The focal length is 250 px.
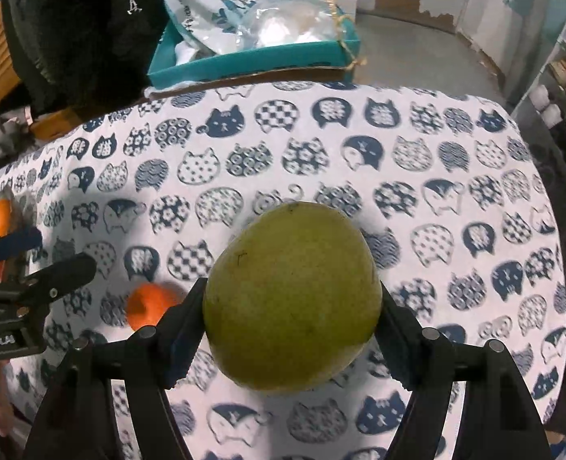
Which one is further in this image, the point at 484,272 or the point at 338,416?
the point at 484,272

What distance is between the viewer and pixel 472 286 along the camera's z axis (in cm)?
16.3

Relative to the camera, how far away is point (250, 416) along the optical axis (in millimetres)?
144

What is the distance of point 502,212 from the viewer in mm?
172

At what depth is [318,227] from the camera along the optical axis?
0.089 metres

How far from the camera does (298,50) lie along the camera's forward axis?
0.301m

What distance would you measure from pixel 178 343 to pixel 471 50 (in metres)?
1.785

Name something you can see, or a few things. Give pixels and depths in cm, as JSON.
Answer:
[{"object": "teal box", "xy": [255, 60], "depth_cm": 31.1}, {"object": "green pear", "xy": [293, 297], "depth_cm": 7.7}, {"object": "tablecloth", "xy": [420, 151], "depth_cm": 20.5}, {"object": "small orange", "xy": [152, 305], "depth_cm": 14.5}]

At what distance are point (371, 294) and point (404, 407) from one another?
13.7 cm

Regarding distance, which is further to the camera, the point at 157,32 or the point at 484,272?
the point at 157,32

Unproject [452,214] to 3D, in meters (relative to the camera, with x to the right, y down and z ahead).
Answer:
(0.152, -0.012, 0.187)

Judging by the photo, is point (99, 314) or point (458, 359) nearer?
point (458, 359)

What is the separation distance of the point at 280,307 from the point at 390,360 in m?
0.049

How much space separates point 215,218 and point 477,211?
240mm

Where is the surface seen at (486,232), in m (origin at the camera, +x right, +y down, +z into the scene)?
(0.187, 0.005, 0.174)

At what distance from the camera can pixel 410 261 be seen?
18.1 centimetres

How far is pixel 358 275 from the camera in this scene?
0.084 metres

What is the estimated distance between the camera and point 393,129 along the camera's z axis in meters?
0.208
